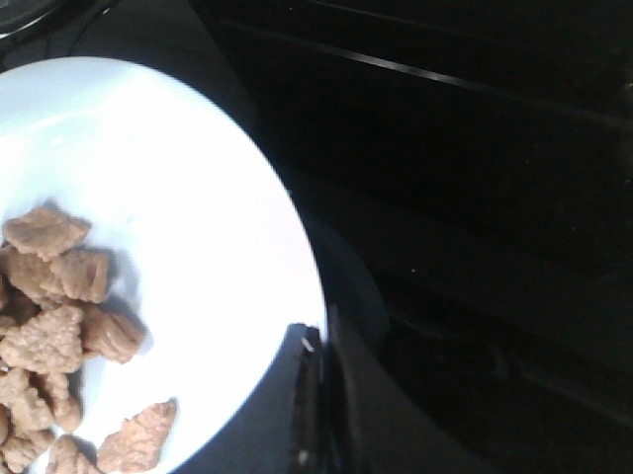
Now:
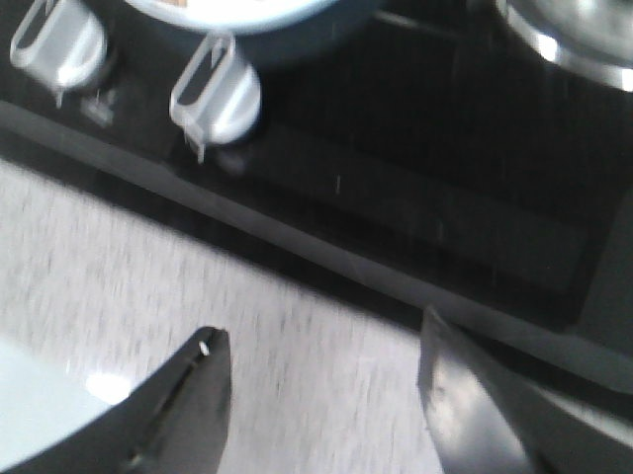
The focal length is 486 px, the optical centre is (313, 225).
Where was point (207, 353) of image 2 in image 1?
on the gripper
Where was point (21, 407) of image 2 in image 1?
out of view
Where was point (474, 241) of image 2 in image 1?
out of view
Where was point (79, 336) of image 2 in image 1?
out of view
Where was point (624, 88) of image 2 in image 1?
out of view
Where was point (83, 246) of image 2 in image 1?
out of view
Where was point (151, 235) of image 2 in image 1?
out of view
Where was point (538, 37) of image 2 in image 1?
out of view
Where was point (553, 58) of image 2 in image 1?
out of view
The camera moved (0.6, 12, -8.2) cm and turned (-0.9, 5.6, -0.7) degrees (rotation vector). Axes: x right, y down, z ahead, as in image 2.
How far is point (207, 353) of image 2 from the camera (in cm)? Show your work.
Match in image 1: it moves with the camera, so can't triangulate
Depth ≈ 9.7 cm
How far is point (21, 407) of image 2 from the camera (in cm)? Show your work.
Match in image 1: out of view, so can't triangulate
Depth ≈ 24.4 cm
